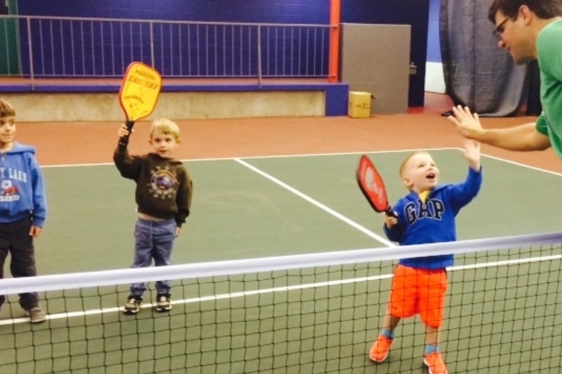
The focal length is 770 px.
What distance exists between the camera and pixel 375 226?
743 cm

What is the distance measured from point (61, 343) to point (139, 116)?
5.27 ft

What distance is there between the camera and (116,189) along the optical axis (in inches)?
353

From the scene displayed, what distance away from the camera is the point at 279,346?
15.6ft

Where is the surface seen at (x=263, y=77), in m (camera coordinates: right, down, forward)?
(-0.39, -2.52, 17.83)

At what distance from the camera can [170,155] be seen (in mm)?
5262

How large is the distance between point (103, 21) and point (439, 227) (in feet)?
45.5

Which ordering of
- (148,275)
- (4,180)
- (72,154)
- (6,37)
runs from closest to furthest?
(148,275)
(4,180)
(72,154)
(6,37)

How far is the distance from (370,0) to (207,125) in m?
5.93

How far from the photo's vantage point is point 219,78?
57.5 feet

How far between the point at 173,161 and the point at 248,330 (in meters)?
1.22

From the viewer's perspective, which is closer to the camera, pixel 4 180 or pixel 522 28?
pixel 522 28

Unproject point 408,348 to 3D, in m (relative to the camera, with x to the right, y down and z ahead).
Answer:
(0.78, 0.99, 4.63)

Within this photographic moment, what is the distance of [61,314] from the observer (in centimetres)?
527

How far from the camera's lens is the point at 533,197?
346 inches

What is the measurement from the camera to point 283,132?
14232 mm

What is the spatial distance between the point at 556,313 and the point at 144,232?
9.37 ft

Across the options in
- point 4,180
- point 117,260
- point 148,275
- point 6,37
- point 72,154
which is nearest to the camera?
point 148,275

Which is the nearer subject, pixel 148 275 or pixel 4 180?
pixel 148 275

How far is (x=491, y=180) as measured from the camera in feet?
32.1

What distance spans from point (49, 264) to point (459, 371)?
137 inches

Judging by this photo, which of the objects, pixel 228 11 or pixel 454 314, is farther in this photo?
pixel 228 11

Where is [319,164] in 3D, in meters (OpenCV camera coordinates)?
(0.54, -0.32, 10.83)
